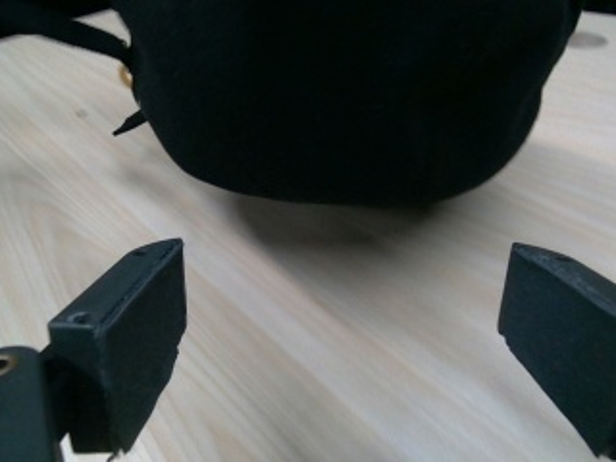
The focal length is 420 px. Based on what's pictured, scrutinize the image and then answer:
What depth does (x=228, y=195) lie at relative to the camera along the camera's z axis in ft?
0.832

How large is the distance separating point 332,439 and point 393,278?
0.256ft

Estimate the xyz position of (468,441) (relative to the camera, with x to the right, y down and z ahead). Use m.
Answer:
(0.054, 0.071, 0.141)

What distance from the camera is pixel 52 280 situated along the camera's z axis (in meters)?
0.214

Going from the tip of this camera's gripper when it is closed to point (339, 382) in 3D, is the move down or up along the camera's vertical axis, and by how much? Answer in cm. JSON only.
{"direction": "down", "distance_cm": 5.0}

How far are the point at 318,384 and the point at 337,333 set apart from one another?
0.077 feet

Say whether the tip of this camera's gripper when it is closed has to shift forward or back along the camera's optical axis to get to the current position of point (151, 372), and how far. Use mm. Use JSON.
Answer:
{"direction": "back", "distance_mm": 43}

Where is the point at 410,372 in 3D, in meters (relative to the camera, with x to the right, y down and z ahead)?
(0.040, 0.055, 0.161)

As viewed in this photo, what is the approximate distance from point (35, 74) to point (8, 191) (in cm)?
22.5

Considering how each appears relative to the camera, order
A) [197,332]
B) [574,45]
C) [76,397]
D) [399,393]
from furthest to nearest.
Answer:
[574,45]
[197,332]
[399,393]
[76,397]

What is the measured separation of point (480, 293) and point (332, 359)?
0.073 metres

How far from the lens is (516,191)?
23.4 cm

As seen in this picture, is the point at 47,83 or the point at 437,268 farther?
the point at 47,83

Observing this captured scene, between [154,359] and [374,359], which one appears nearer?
[154,359]

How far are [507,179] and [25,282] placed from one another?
10.61 inches

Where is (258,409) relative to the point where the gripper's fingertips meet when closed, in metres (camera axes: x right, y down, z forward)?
(-0.025, 0.058, 0.043)

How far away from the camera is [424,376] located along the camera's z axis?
15.9 centimetres

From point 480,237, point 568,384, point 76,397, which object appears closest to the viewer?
point 76,397

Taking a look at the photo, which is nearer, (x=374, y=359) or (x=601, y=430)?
(x=601, y=430)

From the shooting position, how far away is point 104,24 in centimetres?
55.2

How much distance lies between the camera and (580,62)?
1.142ft

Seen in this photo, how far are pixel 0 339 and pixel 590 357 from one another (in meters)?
0.226

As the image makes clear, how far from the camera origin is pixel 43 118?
0.354 m

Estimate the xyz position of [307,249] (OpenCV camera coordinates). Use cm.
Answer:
(0.0, 0.9, 21.4)

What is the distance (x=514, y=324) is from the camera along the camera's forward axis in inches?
3.65

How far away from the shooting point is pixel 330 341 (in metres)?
0.174

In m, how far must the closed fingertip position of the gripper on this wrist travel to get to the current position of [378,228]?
0.113
